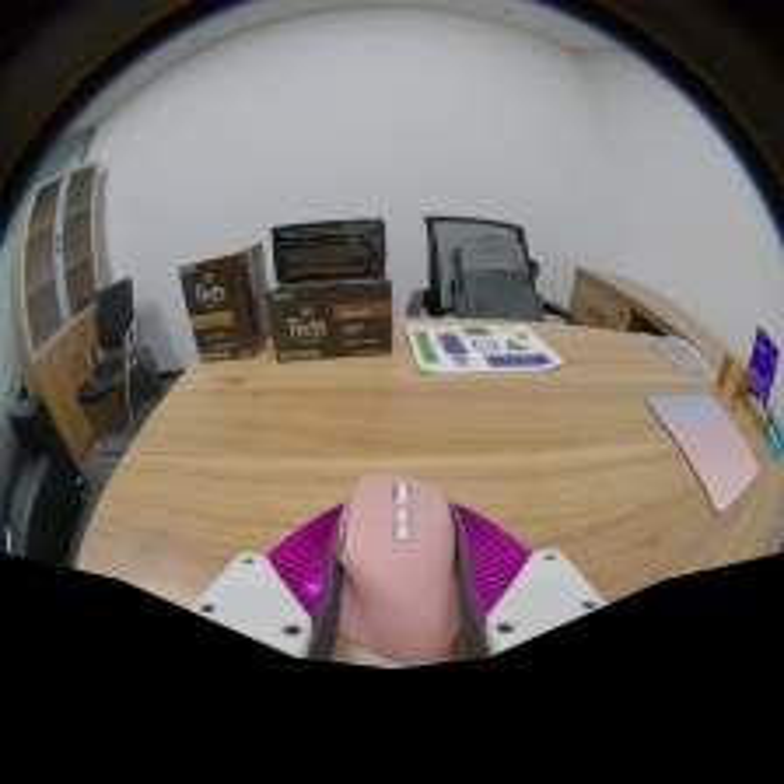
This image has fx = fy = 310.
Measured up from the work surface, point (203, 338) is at 4.0cm.
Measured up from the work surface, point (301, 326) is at 4.9cm.
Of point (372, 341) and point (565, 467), point (565, 467) is lower.
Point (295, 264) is 12.1cm above the work surface.
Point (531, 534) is 0.0cm above the work surface.
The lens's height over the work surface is 18.6cm.
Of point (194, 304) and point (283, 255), point (194, 304) is lower.
